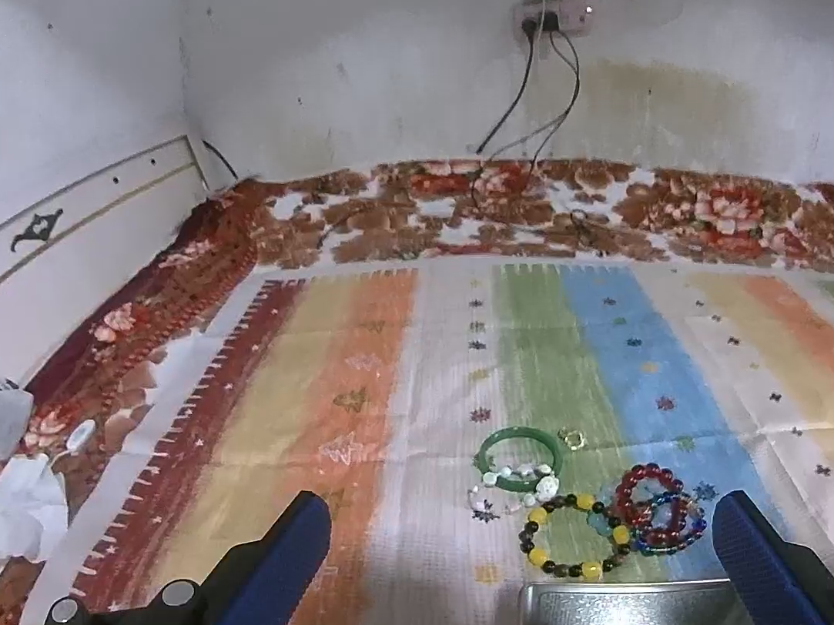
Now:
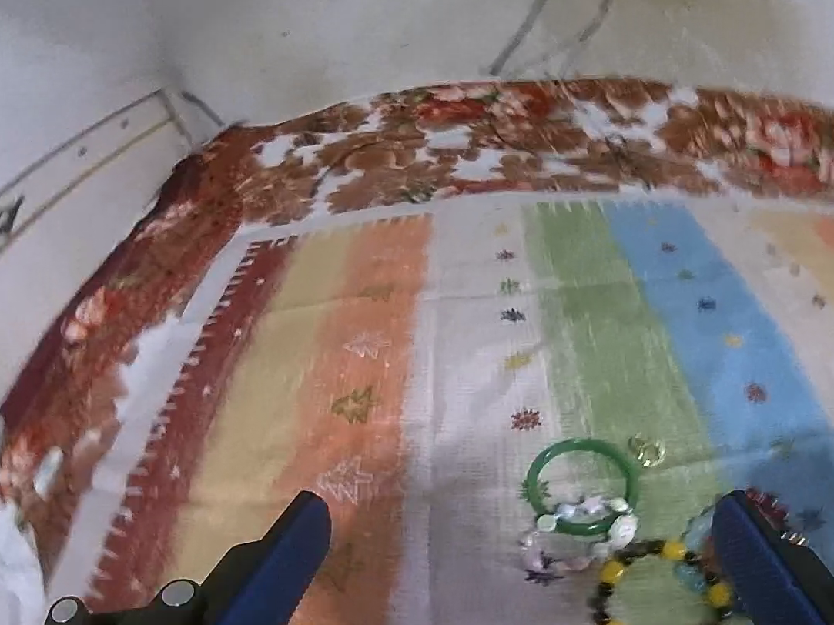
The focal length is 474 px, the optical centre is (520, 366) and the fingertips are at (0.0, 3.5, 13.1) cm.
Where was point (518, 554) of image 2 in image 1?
[468, 500]
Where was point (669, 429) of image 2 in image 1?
[590, 425]
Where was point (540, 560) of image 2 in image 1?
[483, 504]
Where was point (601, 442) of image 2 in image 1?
[536, 431]
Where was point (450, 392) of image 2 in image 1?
[425, 395]
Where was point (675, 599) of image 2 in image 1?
[586, 536]
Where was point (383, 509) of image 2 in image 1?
[369, 468]
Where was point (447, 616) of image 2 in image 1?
[411, 539]
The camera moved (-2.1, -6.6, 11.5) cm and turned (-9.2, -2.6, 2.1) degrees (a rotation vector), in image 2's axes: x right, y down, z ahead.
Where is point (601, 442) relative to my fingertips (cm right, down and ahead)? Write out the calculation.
In image 1: (536, 431)
Lens distortion: small
Corrected for the turn = (536, 431) rotated by (9.2, 2.6, -2.1) degrees = (558, 354)
Shift in y = 354 − 442 = -88 px
Pixels from centre = 354 − 366 = -12 px
Depth = (focal length × move down − pixels from centre × move ahead) ÷ shift = (474 × (-6.6) − (-12) × 11.5) ÷ (-88) = (-3128.4 − (-138)) ÷ (-88) = -2990.4 ÷ (-88) = 34.0 cm
Right of the camera ≈ 5.9 cm
Down from the camera ≈ 5.6 cm
Offset = (right, down, depth) − fingertips = (5.9, 5.6, 34.0) − (0.0, 3.5, 13.1) = (5.9, 2.1, 20.9) cm
Between the fingers? no
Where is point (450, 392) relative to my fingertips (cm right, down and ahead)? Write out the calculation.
In image 1: (425, 395)
Lens distortion: small
Corrected for the turn = (425, 395) rotated by (9.2, 2.6, -2.1) degrees = (447, 322)
Shift in y = 322 − 392 = -70 px
Pixels from centre = 322 − 366 = -44 px
Depth = (focal length × move down − pixels from centre × move ahead) ÷ shift = (474 × (-6.6) − (-44) × 11.5) ÷ (-70) = (-3128.4 − (-506)) ÷ (-70) = -2622.4 ÷ (-70) = 37.5 cm
Right of the camera = (x − centre x) × depth ÷ focal length = (450 − 520) × 37.5 ÷ 474 = -5.5 cm
Down from the camera = (y − centre y) × depth ÷ focal length = (392 − 366) × 37.5 ÷ 474 = 2.1 cm
Offset = (right, down, depth) − fingertips = (-5.5, 2.1, 37.5) − (0.0, 3.5, 13.1) = (-5.5, -1.4, 24.4) cm
Between the fingers? no
